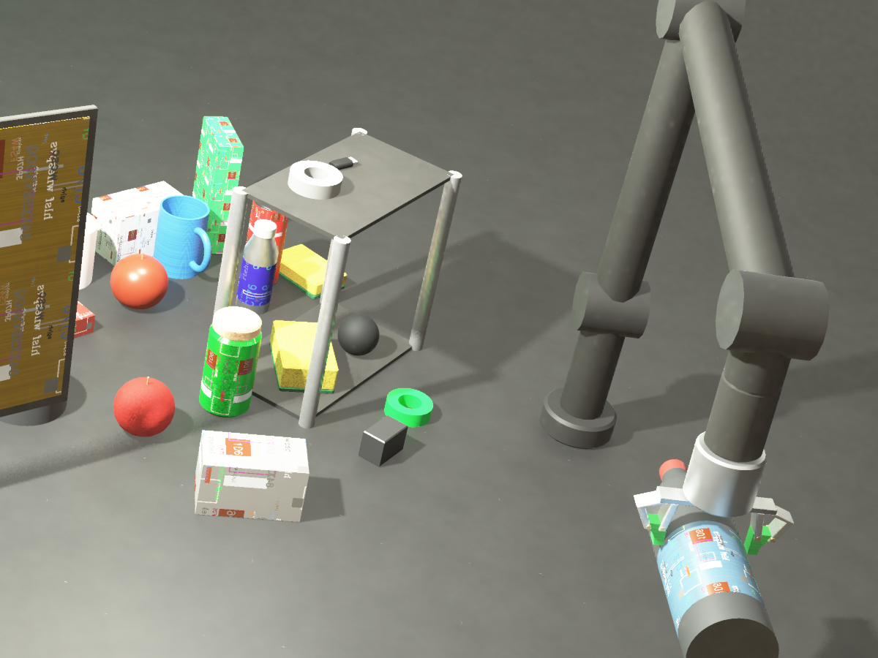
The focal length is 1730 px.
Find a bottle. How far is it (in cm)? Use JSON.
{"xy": [710, 583], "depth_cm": 164.6}
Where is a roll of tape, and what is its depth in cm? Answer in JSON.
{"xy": [410, 401], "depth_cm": 229.0}
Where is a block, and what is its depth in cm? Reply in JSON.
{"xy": [383, 440], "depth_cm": 215.0}
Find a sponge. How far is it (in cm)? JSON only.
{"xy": [297, 356], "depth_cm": 226.1}
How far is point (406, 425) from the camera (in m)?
2.187
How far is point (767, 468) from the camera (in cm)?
234.1
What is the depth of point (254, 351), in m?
2.149
